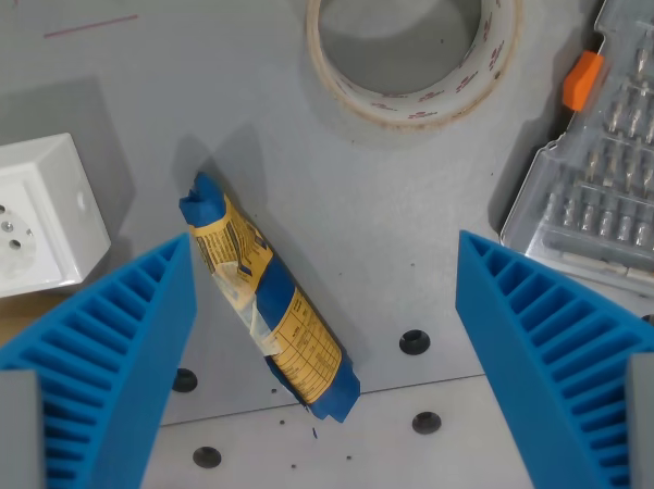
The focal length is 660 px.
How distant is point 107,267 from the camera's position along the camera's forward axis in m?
0.358

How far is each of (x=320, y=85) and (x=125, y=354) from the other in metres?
0.229

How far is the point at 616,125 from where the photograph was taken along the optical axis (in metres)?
0.313

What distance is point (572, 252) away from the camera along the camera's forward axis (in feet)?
1.102

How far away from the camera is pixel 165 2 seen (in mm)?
301

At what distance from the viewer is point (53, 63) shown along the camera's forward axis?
31.1cm

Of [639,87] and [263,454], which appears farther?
[263,454]

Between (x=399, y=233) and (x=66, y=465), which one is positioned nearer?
(x=66, y=465)

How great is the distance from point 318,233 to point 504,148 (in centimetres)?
10.5

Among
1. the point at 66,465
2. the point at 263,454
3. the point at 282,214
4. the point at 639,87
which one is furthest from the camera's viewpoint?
the point at 263,454

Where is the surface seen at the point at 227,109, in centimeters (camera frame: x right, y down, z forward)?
(-4.9, -6.6, 32.3)

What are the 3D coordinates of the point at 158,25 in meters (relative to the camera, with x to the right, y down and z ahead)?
(-0.078, -0.101, 0.305)

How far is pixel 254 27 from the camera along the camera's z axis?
1.006 ft

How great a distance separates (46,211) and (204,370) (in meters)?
0.139

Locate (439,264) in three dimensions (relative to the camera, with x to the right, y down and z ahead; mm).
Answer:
(62, 11, 363)

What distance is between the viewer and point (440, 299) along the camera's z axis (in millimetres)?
373

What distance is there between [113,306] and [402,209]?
24.6 cm

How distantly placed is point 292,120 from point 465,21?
3.69 inches

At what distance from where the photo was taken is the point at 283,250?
14.04 inches

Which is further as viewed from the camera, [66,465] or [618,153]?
[618,153]

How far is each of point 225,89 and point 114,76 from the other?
0.172ft

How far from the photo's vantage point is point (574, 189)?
0.325 m

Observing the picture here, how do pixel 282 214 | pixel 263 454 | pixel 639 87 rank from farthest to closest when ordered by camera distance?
1. pixel 263 454
2. pixel 282 214
3. pixel 639 87
